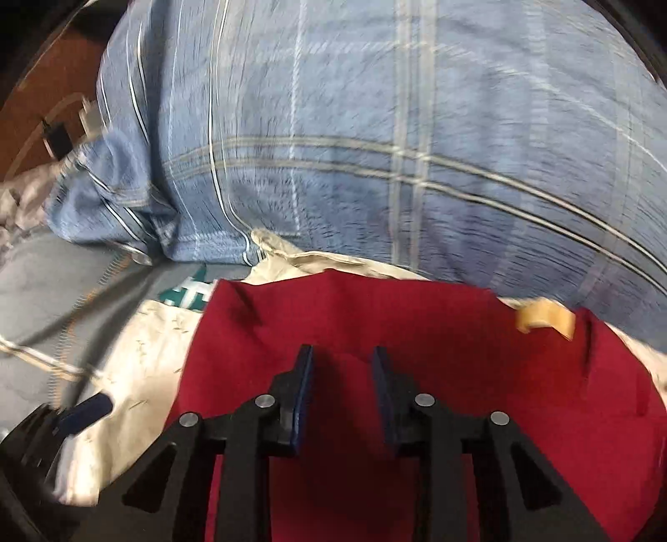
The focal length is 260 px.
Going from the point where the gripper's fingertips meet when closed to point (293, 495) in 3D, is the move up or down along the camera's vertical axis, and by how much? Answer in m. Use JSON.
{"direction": "down", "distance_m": 0.051}

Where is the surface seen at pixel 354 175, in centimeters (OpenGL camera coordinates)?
(1.0, 6.7, -14.9)

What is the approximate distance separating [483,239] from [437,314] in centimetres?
5.7

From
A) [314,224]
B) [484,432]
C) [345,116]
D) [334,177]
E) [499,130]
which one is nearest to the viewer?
[484,432]

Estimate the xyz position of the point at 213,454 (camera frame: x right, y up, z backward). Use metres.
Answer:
(-0.041, -0.056, -0.063)

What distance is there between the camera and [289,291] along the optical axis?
163 millimetres

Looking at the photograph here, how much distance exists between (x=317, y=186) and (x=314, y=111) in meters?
0.051

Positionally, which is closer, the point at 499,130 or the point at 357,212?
the point at 499,130

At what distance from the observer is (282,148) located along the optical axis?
15.2 cm

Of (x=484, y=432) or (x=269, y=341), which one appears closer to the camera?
(x=484, y=432)

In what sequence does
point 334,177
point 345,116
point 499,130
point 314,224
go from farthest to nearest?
1. point 314,224
2. point 334,177
3. point 345,116
4. point 499,130

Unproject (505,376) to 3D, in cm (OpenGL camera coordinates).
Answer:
(8.8, -4.8, -10.8)

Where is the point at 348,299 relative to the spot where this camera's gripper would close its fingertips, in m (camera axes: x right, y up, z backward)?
(0.005, 0.027, -0.025)

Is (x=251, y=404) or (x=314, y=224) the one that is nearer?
(x=251, y=404)

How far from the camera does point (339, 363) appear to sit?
12.0 centimetres

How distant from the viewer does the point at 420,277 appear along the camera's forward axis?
174mm

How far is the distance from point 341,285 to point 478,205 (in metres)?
0.099

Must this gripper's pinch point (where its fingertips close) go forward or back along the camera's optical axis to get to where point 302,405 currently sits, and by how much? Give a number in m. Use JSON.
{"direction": "back", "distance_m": 0.049}

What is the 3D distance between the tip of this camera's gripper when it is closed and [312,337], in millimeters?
18

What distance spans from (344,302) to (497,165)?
12.4 cm

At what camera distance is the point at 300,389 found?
8.5 cm

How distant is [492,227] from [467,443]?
12.5 centimetres

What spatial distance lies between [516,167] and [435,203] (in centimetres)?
5.8

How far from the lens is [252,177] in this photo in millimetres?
167

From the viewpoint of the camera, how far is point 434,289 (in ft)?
0.519

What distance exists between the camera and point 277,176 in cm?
16.2

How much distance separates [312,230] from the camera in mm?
180
